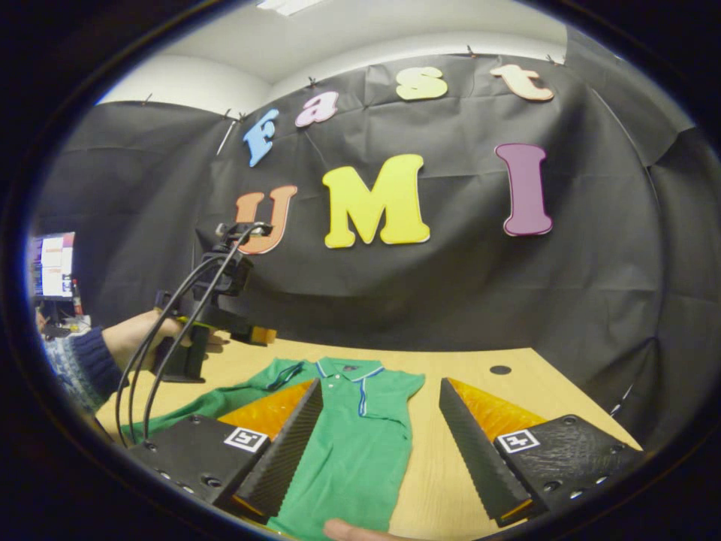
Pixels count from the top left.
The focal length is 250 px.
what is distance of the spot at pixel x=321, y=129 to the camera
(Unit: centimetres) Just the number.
82.5

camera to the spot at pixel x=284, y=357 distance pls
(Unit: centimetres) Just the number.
62.9

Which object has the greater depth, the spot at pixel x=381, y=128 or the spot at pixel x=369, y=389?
spot at pixel x=381, y=128

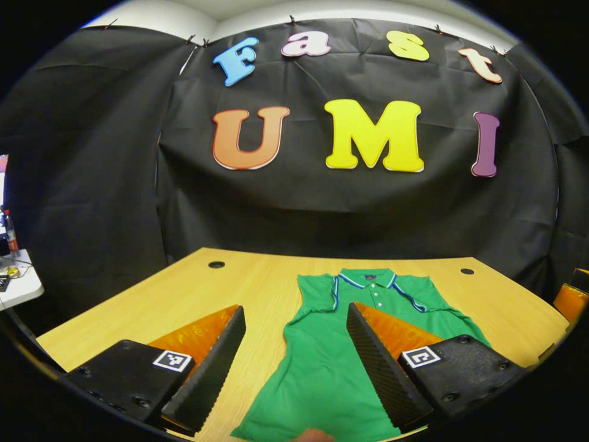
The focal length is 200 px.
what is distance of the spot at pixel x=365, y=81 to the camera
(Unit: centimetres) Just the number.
51.5

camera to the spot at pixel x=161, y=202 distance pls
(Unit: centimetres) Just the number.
69.6

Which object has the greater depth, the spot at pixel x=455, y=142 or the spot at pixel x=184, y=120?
spot at pixel x=184, y=120

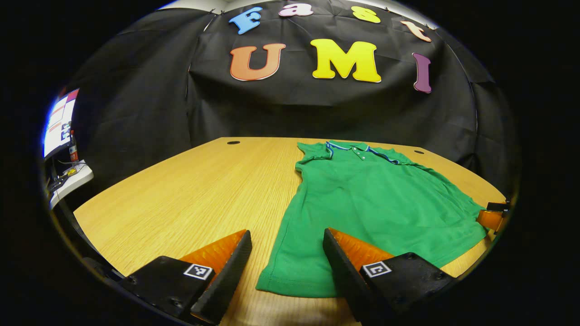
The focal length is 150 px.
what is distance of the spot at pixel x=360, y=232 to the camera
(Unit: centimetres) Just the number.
14.8

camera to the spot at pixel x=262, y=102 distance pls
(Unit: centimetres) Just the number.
63.5

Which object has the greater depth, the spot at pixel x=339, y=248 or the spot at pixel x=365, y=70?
spot at pixel x=365, y=70

